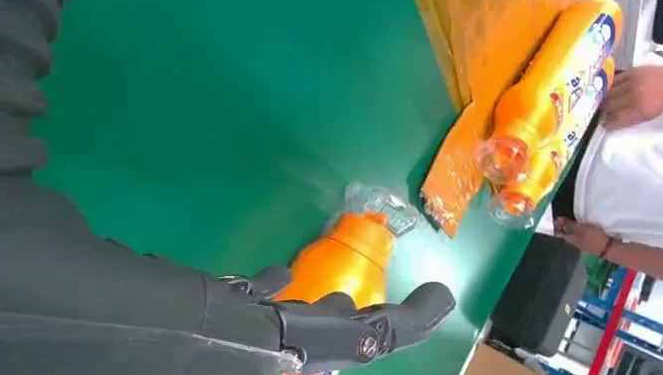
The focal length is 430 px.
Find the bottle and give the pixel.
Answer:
[337, 260]

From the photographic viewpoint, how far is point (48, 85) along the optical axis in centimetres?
20.6

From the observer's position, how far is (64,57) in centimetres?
20.7

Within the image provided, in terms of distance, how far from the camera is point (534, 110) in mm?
481

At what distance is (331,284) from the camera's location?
1.066 feet

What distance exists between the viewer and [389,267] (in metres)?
0.461

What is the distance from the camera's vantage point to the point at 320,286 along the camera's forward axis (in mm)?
325
